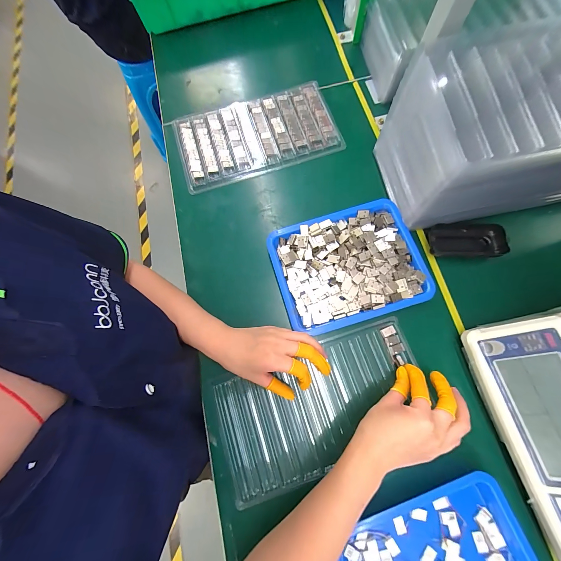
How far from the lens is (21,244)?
200 mm

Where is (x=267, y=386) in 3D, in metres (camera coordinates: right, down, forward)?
(-0.017, 0.139, 0.320)

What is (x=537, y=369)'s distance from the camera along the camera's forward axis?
289 millimetres

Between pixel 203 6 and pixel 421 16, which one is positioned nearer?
pixel 421 16

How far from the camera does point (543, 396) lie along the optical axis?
0.938 feet

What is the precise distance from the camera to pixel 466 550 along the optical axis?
293 mm

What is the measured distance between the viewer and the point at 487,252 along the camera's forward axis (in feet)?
1.24

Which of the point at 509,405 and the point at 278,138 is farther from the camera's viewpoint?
the point at 278,138

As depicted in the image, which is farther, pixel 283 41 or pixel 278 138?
pixel 283 41

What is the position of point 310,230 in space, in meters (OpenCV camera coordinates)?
(0.048, -0.080, 0.389)

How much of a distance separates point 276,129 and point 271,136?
0.060ft

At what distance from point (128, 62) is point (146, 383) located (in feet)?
4.08

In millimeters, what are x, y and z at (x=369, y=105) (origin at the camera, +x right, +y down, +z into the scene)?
(177, -347, 482)

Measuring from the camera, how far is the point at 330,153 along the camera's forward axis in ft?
1.48

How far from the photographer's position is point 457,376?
352 mm

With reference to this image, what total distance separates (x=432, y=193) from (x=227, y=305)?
0.34m

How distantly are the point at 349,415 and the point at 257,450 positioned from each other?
0.447ft

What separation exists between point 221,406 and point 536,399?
1.293ft

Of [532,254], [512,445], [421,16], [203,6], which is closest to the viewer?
[512,445]

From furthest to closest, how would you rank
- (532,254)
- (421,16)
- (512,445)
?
(421,16), (532,254), (512,445)

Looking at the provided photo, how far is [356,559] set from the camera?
29.6 centimetres

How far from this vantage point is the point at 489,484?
291 mm

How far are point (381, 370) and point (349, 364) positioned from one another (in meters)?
0.05
